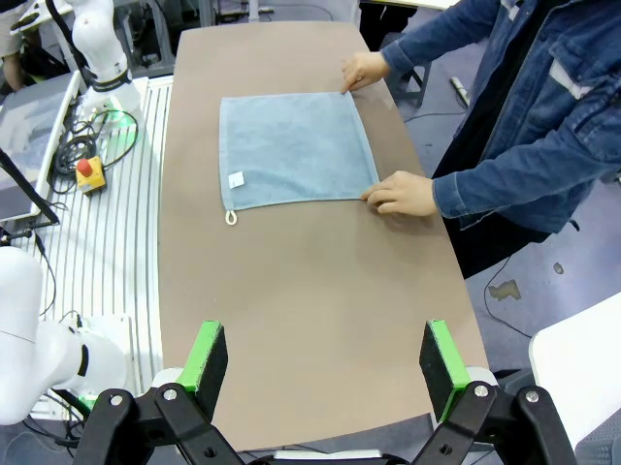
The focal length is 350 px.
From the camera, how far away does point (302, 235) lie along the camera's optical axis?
2.277ft

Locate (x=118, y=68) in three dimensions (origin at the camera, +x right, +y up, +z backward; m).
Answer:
(-0.563, 0.503, -0.827)

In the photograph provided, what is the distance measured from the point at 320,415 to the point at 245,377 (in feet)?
0.470

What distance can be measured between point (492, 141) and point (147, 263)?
82.0cm

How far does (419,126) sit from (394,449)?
6.124 feet

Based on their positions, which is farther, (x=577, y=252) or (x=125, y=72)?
(x=577, y=252)

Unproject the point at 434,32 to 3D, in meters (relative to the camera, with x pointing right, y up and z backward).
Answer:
(0.286, 0.493, -0.695)

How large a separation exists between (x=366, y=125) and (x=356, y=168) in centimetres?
14.7

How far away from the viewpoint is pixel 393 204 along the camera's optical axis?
674 mm

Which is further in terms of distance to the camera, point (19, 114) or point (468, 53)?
point (468, 53)

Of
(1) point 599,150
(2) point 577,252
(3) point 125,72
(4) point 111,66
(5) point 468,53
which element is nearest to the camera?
(1) point 599,150

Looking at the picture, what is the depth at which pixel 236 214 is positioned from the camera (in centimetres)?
70.1

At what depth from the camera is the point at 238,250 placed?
2.187 feet

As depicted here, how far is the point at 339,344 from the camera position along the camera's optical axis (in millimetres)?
609

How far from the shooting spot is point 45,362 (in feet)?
1.274

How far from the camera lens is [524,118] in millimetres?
538

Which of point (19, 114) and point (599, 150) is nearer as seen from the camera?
point (599, 150)

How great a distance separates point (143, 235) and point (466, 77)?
269.3 centimetres

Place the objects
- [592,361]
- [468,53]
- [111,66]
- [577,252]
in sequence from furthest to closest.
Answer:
[468,53], [577,252], [111,66], [592,361]

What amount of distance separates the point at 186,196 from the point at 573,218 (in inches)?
94.76

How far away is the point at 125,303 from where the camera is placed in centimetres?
72.9

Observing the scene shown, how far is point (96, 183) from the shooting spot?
0.814 meters

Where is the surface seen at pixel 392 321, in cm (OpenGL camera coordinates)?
(14.9, -15.0, -63.6)
